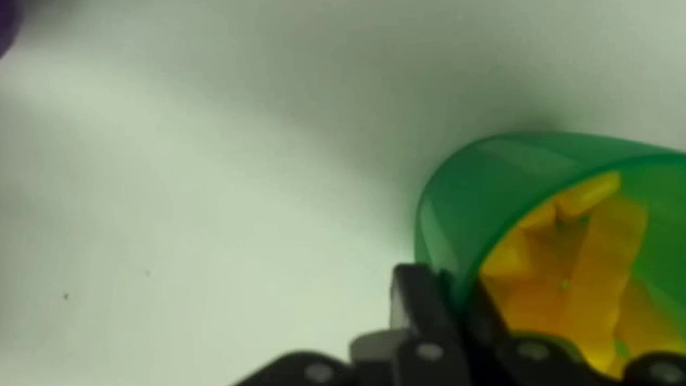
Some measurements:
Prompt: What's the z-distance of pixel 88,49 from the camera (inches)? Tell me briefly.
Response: I'd estimate 8.3 inches.

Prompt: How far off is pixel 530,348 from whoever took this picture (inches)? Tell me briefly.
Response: The depth is 5.1 inches.

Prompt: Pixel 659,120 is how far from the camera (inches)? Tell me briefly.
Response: I'd estimate 8.8 inches.

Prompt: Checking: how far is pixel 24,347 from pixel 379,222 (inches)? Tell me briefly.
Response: Approximately 4.6 inches.

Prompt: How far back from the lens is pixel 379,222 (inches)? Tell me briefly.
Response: Around 9.1 inches.

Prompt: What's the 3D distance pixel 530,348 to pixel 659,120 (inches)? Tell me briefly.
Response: Straight line: 4.6 inches.

